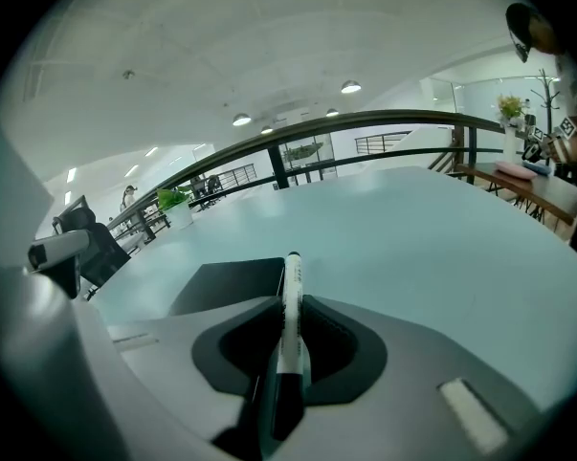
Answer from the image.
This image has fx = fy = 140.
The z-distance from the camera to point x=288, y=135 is 25.5 in.
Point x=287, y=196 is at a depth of 19.5 in.
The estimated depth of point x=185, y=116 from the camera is 109.0 in.
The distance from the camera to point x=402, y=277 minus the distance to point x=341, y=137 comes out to -232.4 in.
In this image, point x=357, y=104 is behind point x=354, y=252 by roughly 152.1 in.
